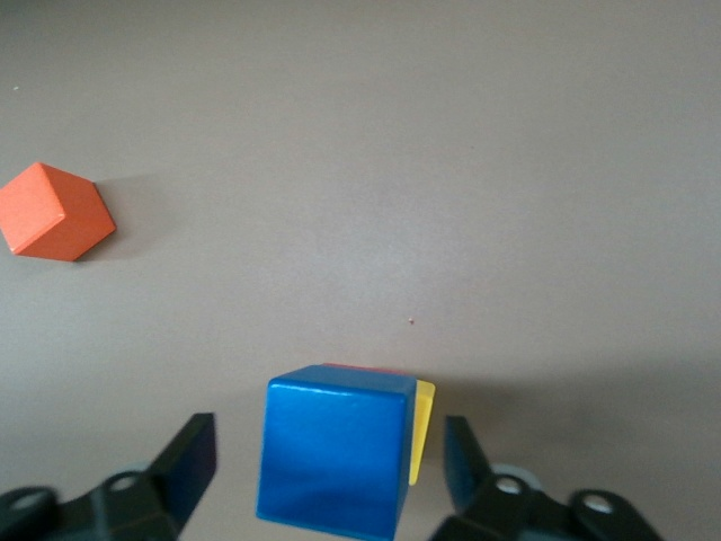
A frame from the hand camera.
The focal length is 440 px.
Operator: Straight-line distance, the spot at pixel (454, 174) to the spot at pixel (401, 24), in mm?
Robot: 120 millimeters
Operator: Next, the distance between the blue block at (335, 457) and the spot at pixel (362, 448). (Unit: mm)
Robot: 10 millimeters
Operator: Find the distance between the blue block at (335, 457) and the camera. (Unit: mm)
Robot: 153 millimeters
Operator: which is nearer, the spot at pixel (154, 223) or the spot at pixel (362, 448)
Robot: the spot at pixel (362, 448)
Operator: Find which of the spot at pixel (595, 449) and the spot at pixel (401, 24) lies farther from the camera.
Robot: the spot at pixel (401, 24)
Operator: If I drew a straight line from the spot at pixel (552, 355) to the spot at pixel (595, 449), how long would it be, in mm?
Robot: 61 millimeters
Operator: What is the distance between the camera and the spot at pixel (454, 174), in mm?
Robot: 298 millimeters
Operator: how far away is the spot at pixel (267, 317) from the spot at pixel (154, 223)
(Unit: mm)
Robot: 121 millimeters
